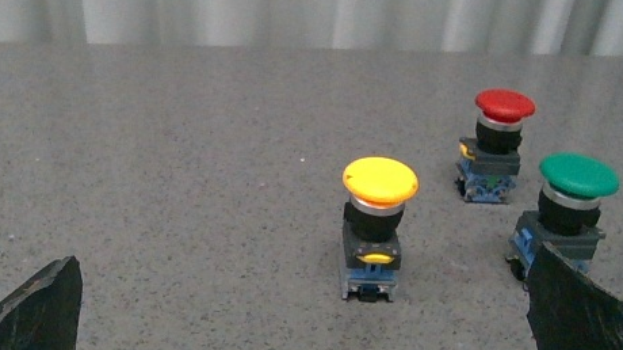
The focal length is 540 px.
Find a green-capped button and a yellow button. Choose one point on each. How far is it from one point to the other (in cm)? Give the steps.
Green-capped button: pixel (578, 175), depth ≈ 28.3 cm
Yellow button: pixel (377, 181), depth ≈ 27.4 cm
Offset in the image plane ≈ 10.9 cm
Depth offset = 28.3 - 27.4 = 0.9 cm
Distance = √(offset in the image plane² + depth offset²) = √(10.9² + 0.9²) = 10.9 cm
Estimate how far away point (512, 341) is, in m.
0.28
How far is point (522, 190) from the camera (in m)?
0.40
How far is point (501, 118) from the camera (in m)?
0.35
